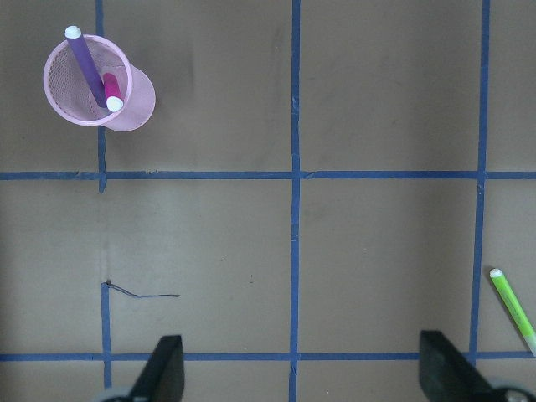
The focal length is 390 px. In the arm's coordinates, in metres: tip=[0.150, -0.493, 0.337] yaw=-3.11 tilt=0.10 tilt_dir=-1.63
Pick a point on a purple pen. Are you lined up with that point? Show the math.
Purple pen: at (86, 68)
Going straight down, the gripper lands at: (278, 243)
Error right in the image ~ -0.186 m
Error up in the image ~ 0.191 m
Image right, in the arm's axes = (cos(yaw), sin(yaw)) = (cos(-3.11), sin(-3.11)) = (-1.000, -0.032)
Image up, in the arm's axes = (-sin(yaw), cos(yaw)) = (0.032, -1.000)
Move = error right * image right + error up * image up = -0.186 * (-1.000, -0.032) + 0.191 * (0.032, -1.000) = (0.192, -0.185) m
New position = tip + move = (0.150, -0.493) + (0.192, -0.185) = (0.342, -0.678) m
Distance to move = sqrt(0.192**2 + (-0.185)**2) = 0.267 m
Lined up (within 0.02 m)? 0.267 >= 0.02, so no
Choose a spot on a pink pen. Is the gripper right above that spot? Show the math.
Pink pen: at (111, 91)
Going straight down, the gripper lands at: (278, 243)
Error right in the image ~ -0.173 m
Error up in the image ~ 0.176 m
Image right, in the arm's axes = (cos(yaw), sin(yaw)) = (cos(-3.11), sin(-3.11)) = (-1.000, -0.032)
Image up, in the arm's axes = (-sin(yaw), cos(yaw)) = (0.032, -1.000)
Move = error right * image right + error up * image up = -0.173 * (-1.000, -0.032) + 0.176 * (0.032, -1.000) = (0.179, -0.170) m
New position = tip + move = (0.150, -0.493) + (0.179, -0.170) = (0.329, -0.663) m
Distance to move = sqrt(0.179**2 + (-0.170)**2) = 0.247 m
Lined up (within 0.02 m)? 0.247 >= 0.02, so no
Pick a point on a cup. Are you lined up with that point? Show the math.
Cup: at (135, 110)
Going straight down, the gripper lands at: (278, 243)
Error right in the image ~ -0.154 m
Error up in the image ~ 0.159 m
Image right, in the arm's axes = (cos(yaw), sin(yaw)) = (cos(-3.11), sin(-3.11)) = (-1.000, -0.032)
Image up, in the arm's axes = (-sin(yaw), cos(yaw)) = (0.032, -1.000)
Move = error right * image right + error up * image up = -0.154 * (-1.000, -0.032) + 0.159 * (0.032, -1.000) = (0.159, -0.154) m
New position = tip + move = (0.150, -0.493) + (0.159, -0.154) = (0.309, -0.647) m
Distance to move = sqrt(0.159**2 + (-0.154)**2) = 0.221 m
Lined up (within 0.02 m)? 0.221 >= 0.02, so no
